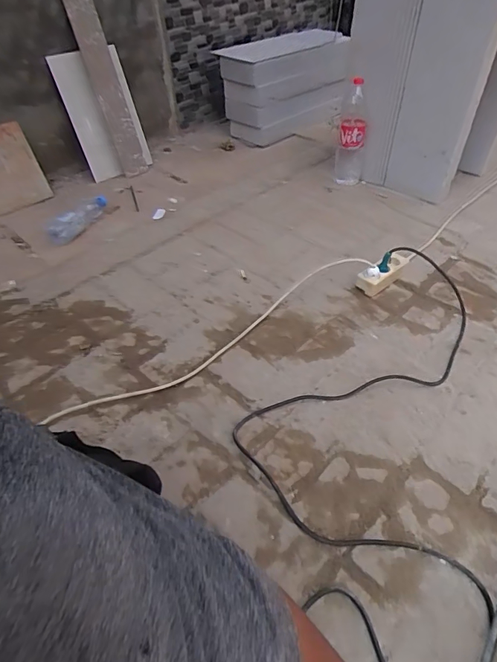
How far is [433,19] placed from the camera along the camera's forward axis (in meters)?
1.189

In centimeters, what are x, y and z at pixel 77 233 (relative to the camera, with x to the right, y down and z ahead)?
(-56.3, -31.9, 137.9)

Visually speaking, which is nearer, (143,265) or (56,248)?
(143,265)

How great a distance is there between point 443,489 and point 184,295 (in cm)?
72.4

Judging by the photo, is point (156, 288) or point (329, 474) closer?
point (329, 474)

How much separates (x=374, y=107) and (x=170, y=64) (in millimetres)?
1005

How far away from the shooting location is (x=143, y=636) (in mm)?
147

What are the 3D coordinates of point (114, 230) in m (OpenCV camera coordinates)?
(-0.446, -0.334, 1.403)

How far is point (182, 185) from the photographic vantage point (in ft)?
5.411

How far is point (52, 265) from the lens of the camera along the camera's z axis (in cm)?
129.6

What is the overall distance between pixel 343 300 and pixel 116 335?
1.836 feet

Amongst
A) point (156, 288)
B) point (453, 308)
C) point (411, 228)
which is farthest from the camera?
point (411, 228)

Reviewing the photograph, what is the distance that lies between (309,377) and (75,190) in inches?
54.15

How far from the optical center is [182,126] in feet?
6.633

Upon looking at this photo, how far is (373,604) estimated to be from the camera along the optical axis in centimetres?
57.7

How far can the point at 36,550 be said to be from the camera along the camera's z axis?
0.134 metres

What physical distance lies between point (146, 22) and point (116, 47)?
17.1cm

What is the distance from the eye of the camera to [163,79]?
1.916 meters

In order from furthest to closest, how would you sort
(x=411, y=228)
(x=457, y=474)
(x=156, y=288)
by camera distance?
(x=411, y=228), (x=156, y=288), (x=457, y=474)

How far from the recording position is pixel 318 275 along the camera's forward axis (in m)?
1.090

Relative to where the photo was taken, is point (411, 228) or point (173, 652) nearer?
point (173, 652)

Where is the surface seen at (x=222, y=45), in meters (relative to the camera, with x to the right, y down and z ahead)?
(-0.121, -1.344, 1.973)

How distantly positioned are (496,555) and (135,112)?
1937 mm
